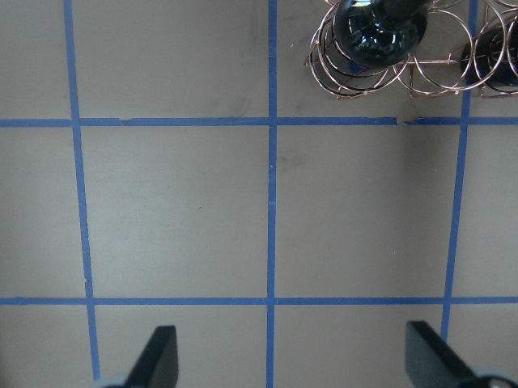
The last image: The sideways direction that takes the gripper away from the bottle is left.
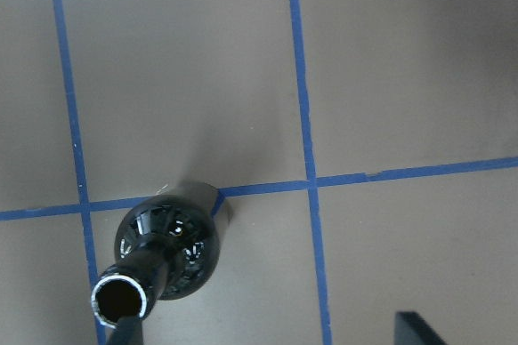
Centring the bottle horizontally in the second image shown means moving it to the right.
